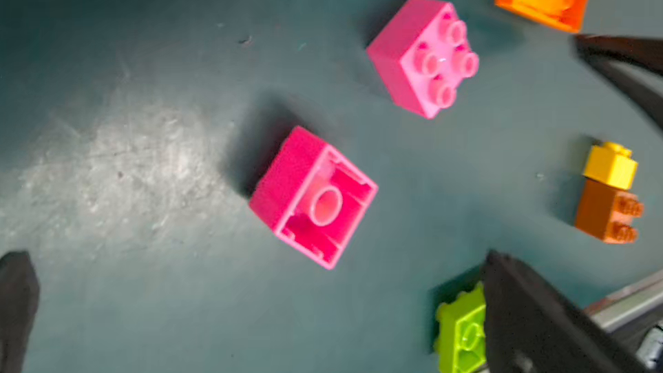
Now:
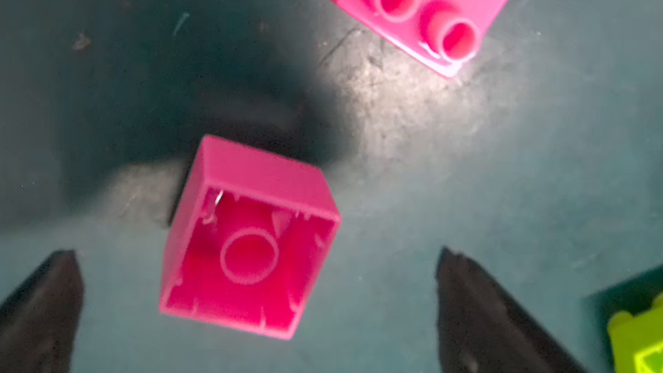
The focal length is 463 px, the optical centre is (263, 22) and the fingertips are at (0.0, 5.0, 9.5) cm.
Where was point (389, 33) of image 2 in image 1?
[418, 83]
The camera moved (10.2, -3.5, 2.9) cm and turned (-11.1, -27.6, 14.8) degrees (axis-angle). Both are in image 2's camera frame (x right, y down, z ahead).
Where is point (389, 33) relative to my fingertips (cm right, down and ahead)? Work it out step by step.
In image 1: (418, 83)
Lens distortion: small
Corrected for the turn = (418, 83) rotated by (11.1, 27.6, -14.8) degrees = (746, -96)
Shift in x = 746 - 389 = 357 px
Pixels from centre = 746 - 263 = 483 px
Depth = (focal length * move right - pixels from centre * move ahead) / shift = (463 * 10.2 - 483 * 2.9) / 357 = (4722.6 - 1400.7) / 357 = 3321.9 / 357 = 9.3 cm
Right of the camera = (x - centre x) * depth / focal length = (389 - 263) * 9.3 / 463 = 2.5 cm
Down from the camera = (y - centre y) * depth / focal length = (33 - 22) * 9.3 / 463 = 0.2 cm
From the fingertips = (right, down, depth) - fingertips = (2.5, 0.2, 9.3) - (0.0, 5.0, 9.5) = (2.5, -4.8, -0.2) cm
Would closing now pinch that exact spot? no
